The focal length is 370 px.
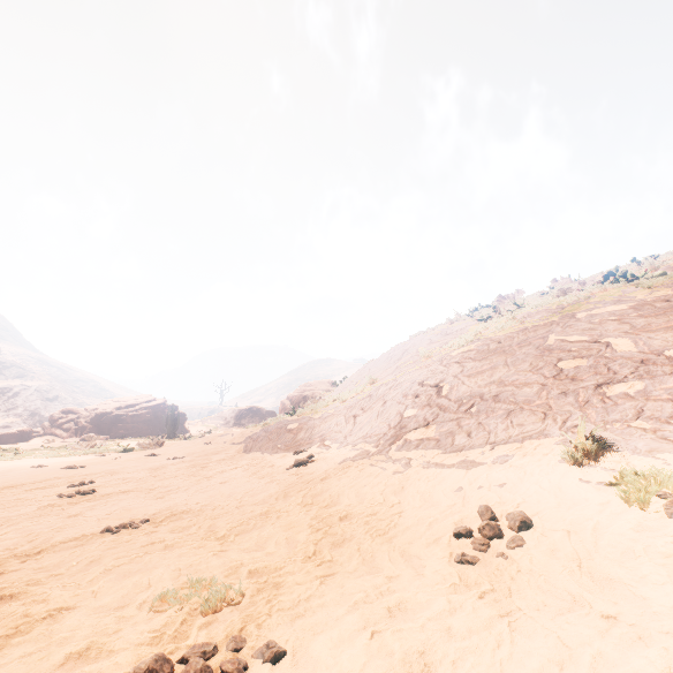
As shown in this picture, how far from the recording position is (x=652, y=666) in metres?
1.71

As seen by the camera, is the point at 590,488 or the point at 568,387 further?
the point at 568,387

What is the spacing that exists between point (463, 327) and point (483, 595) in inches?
525

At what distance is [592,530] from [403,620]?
5.77 feet

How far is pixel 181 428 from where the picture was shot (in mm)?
48158

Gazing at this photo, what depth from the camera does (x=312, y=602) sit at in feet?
8.68

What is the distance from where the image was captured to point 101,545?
412cm

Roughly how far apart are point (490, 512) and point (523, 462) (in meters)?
1.35

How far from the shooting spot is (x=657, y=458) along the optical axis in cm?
374

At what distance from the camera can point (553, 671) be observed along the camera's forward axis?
1796 mm

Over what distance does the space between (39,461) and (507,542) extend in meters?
19.1

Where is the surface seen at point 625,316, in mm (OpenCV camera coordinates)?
(5449, -349, 7043)

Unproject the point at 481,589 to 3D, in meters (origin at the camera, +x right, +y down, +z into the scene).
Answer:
(1.00, 1.76, 2.52)

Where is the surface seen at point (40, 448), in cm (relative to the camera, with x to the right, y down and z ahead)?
(-2030, 782, 2486)

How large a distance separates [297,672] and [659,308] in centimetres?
812

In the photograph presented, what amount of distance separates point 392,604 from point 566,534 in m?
1.60

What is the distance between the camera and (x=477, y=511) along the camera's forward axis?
3.55m

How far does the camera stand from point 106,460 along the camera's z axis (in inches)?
544

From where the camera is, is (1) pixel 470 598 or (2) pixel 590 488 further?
(2) pixel 590 488

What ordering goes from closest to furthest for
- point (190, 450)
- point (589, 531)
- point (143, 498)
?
1. point (589, 531)
2. point (143, 498)
3. point (190, 450)

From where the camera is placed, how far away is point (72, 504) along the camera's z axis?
6.53m

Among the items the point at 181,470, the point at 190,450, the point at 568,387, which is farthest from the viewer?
the point at 190,450

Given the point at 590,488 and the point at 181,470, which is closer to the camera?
the point at 590,488
